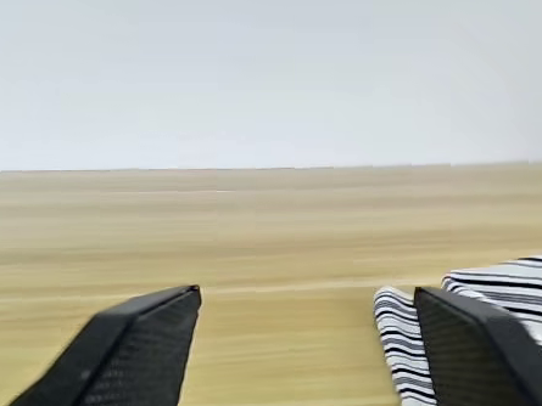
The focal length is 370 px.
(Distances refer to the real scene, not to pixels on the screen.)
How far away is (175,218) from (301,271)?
6.75 inches

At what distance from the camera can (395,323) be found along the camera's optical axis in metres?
0.221

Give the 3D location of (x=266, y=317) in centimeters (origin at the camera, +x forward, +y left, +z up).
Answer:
(24.5, 0.4, -7.9)

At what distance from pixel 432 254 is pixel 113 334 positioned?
0.319 m

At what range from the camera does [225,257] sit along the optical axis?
0.331 metres

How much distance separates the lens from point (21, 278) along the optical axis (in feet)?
0.989

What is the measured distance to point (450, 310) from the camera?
7.2 cm

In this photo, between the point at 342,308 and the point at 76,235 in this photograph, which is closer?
the point at 342,308

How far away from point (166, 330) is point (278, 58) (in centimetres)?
46.1

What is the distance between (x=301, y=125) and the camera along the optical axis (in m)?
0.521

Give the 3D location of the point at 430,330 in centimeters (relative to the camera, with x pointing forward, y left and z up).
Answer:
(8.4, -3.9, -3.1)

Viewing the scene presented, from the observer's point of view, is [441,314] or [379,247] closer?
[441,314]

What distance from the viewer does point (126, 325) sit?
6.6 centimetres

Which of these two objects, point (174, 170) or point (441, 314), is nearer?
point (441, 314)

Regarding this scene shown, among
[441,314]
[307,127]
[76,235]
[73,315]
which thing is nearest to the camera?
[441,314]

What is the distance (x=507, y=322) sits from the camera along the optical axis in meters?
0.063

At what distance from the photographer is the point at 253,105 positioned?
50.8 centimetres

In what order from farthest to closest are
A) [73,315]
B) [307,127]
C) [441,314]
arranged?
[307,127] → [73,315] → [441,314]

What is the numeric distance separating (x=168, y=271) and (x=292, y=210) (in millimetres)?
170

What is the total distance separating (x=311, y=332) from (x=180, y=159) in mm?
366

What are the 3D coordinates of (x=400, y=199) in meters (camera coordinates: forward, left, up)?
(0.445, -0.159, 0.004)

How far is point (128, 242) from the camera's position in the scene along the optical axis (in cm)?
35.3

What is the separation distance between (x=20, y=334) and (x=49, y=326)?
16mm
